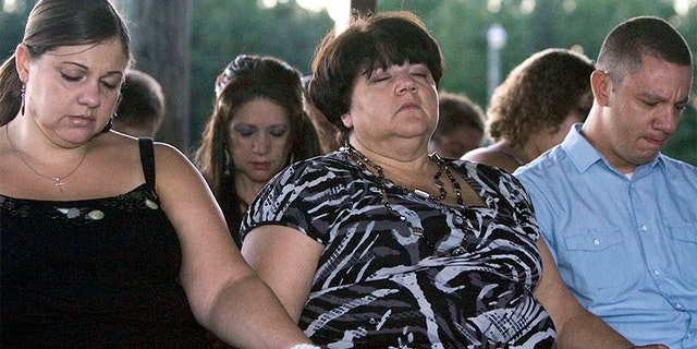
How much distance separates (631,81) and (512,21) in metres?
34.5

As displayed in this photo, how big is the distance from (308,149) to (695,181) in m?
1.61

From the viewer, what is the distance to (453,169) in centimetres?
525

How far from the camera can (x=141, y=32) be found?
7.81 meters

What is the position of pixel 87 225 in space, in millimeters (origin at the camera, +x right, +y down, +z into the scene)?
(-596, 116, 4266)

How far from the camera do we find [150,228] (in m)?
4.38

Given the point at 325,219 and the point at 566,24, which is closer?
the point at 325,219

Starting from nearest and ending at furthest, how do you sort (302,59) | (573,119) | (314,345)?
1. (314,345)
2. (573,119)
3. (302,59)

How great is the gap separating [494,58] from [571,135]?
98.1 feet

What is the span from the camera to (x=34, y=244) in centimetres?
416

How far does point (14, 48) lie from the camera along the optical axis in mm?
4803

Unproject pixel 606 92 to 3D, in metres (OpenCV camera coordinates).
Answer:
(0.81, -0.26, 5.87)

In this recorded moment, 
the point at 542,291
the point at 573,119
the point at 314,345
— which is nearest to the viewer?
the point at 314,345

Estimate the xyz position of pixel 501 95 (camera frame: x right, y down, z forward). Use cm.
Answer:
(63, -33, 775)

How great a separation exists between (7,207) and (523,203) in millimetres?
1526

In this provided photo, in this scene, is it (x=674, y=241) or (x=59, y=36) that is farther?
(x=674, y=241)

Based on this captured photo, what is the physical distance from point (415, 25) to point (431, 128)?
295 millimetres

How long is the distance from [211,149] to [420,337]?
2.64 metres

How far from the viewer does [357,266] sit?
4.49 meters

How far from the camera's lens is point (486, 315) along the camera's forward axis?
4.57m

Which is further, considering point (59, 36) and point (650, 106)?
point (650, 106)

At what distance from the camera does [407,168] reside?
5065 mm

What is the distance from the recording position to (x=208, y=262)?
14.5ft
